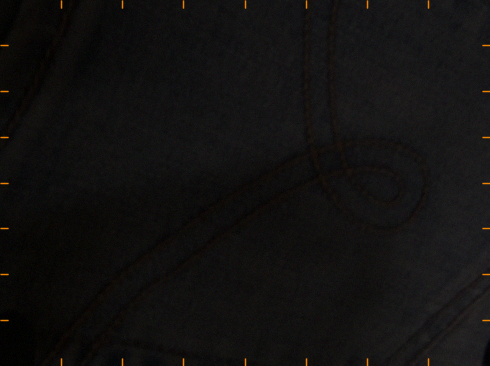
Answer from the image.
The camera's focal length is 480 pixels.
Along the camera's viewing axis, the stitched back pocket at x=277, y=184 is 115 millimetres out.
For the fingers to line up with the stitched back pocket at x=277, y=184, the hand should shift 4 millimetres right.
